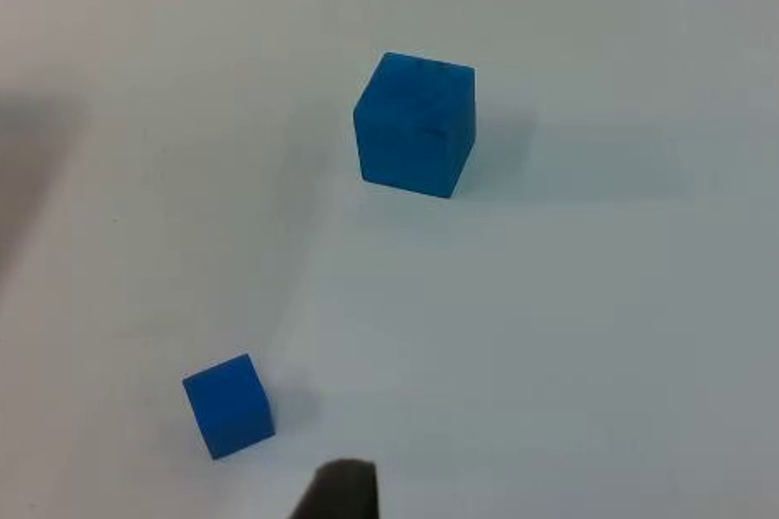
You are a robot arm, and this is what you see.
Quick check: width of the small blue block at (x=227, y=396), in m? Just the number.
0.03

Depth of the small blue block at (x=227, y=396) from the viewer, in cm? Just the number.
43

